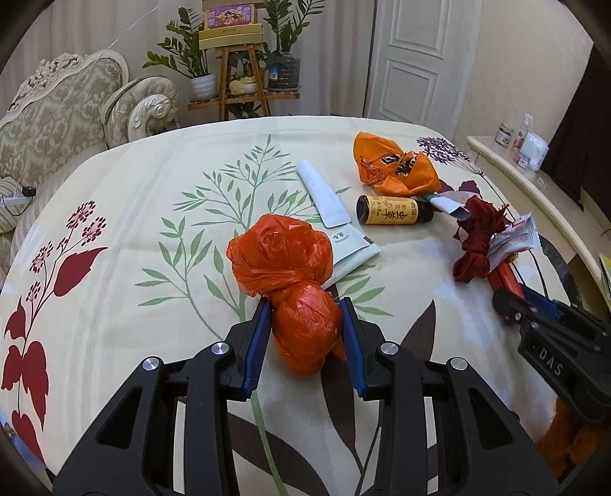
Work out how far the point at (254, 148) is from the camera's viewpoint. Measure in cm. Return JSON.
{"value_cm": 28.3}
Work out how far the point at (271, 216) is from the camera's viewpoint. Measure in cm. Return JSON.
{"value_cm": 11.6}
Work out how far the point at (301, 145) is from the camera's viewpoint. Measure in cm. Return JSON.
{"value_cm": 28.9}
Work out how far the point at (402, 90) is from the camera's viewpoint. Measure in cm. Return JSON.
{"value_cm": 143.7}
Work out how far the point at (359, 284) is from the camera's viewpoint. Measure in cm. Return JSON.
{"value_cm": 15.9}
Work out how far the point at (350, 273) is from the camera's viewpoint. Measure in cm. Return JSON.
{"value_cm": 16.4}
